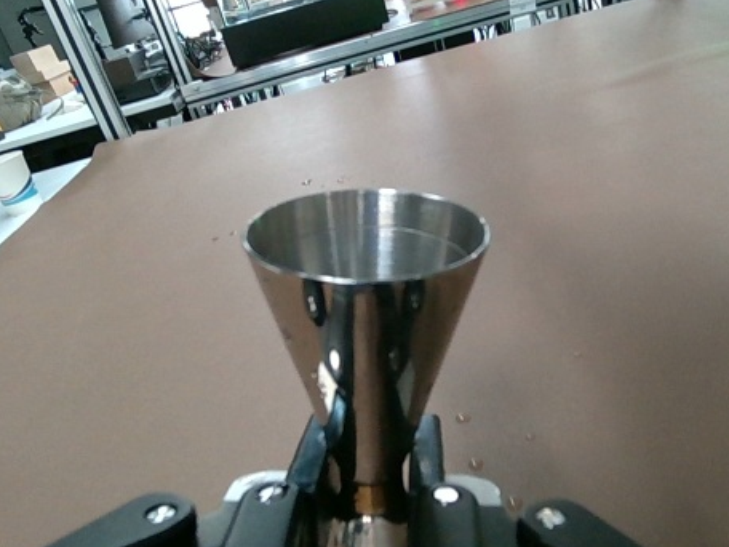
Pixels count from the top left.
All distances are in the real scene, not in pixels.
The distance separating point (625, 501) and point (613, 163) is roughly 0.36 meters.
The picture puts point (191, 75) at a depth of 1.83 meters.
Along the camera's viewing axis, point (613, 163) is 0.53 meters out.
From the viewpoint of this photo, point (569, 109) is 0.69 meters away.
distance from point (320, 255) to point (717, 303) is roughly 0.28 meters
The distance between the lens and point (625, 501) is 0.25 meters.
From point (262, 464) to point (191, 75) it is 1.71 meters.
